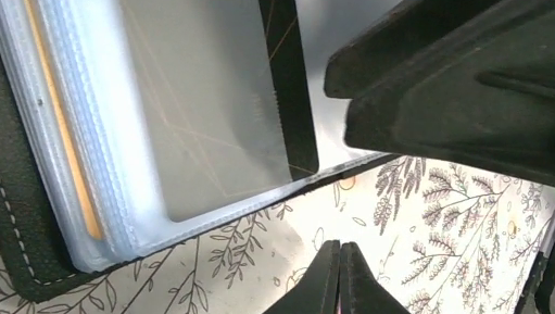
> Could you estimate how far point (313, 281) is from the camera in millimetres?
103
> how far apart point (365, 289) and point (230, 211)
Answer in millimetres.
45
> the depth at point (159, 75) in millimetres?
114
